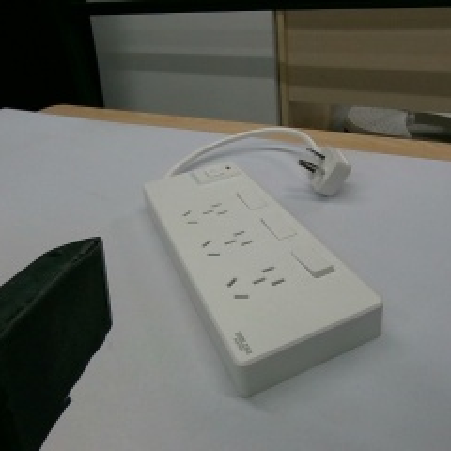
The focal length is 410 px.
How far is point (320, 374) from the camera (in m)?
0.209
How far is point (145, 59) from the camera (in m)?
1.688
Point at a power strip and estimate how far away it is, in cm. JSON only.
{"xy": [288, 307], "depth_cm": 21.7}
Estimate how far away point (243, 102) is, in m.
1.606
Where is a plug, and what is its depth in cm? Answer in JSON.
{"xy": [329, 171], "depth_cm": 34.3}
